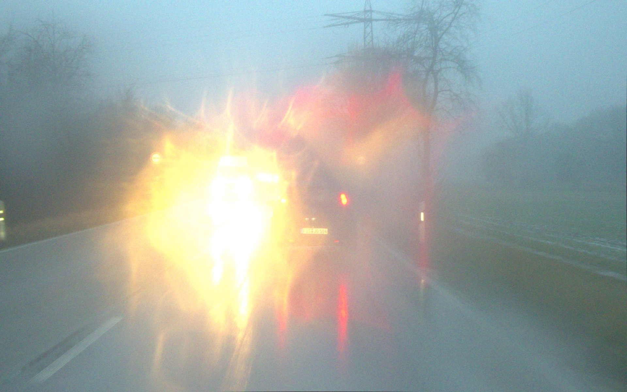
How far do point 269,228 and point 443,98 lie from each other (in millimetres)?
25009

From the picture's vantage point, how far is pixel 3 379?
8.52 m

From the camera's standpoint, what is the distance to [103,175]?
186 feet

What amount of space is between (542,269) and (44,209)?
42.6ft

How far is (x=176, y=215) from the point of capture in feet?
189

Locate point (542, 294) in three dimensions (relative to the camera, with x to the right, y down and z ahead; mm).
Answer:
(2758, 1214, 13363)

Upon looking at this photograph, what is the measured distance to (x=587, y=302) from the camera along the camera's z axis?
12.5m

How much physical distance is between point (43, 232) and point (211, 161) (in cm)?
3288

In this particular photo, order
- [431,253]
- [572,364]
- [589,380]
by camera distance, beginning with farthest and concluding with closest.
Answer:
[431,253]
[572,364]
[589,380]

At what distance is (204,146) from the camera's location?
5748 cm

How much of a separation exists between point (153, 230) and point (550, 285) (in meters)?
45.0

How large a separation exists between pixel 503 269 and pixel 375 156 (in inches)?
1592

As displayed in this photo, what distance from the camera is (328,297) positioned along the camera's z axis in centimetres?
2032

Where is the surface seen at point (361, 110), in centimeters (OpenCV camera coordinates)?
(254, -415, 5728)

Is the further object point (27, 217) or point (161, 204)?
point (161, 204)

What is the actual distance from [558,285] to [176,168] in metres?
45.0

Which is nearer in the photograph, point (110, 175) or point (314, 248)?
point (314, 248)

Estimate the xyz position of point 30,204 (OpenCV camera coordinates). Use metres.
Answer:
(-6.18, 0.28, 24.67)

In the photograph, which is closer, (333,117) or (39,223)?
(39,223)

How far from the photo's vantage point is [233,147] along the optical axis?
2269 inches

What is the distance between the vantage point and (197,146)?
2267 inches

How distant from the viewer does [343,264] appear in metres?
20.4

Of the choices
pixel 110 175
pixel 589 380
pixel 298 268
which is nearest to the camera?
pixel 589 380
